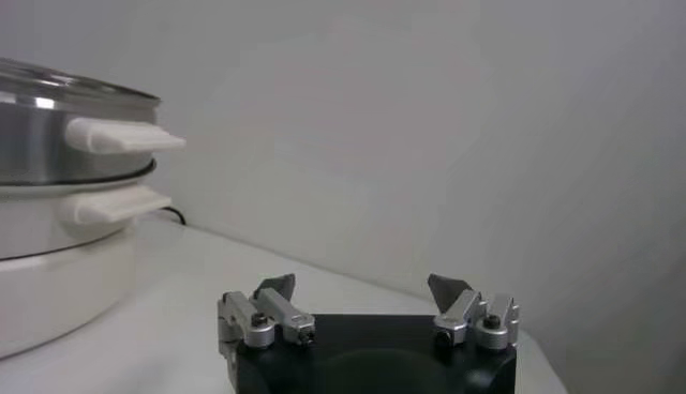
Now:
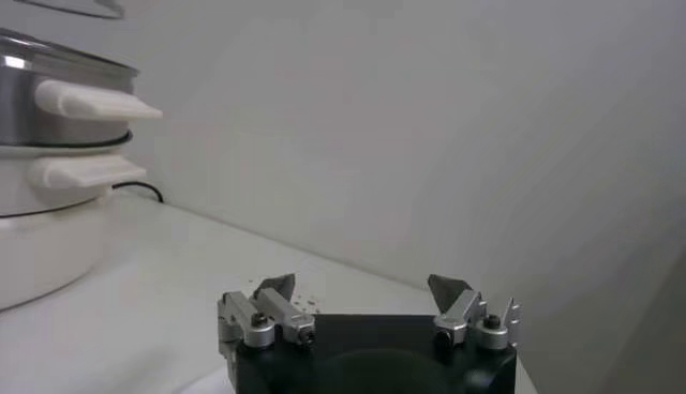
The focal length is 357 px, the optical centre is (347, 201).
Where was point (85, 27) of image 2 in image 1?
[106, 57]
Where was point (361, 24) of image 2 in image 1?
[377, 39]
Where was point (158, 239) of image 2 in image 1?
[182, 264]
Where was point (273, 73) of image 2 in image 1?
[291, 92]
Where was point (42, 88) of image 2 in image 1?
[71, 127]
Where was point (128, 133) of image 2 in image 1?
[152, 161]
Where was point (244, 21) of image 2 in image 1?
[260, 43]
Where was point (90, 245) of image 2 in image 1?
[118, 276]
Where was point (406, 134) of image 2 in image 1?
[428, 147]
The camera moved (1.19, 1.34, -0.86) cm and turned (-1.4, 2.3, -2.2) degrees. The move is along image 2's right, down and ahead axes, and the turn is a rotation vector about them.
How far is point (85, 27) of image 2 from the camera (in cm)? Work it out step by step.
Same point in image 1: (106, 57)
Lens distortion: small
Without the rotation = (106, 57) rotated by (1.4, -2.3, 2.2) degrees = (88, 33)
Shift in y = 33 - 27 = 6 px, too small to triangulate
Estimated depth: about 60.9 cm
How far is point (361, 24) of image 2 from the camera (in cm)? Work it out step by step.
Same point in image 1: (377, 39)
Lens distortion: small
Without the rotation = (377, 39) rotated by (1.4, -2.3, 2.2) degrees = (369, 30)
Shift in x = 369 - 361 = 8 px, too small to triangulate
Estimated depth: about 52.9 cm
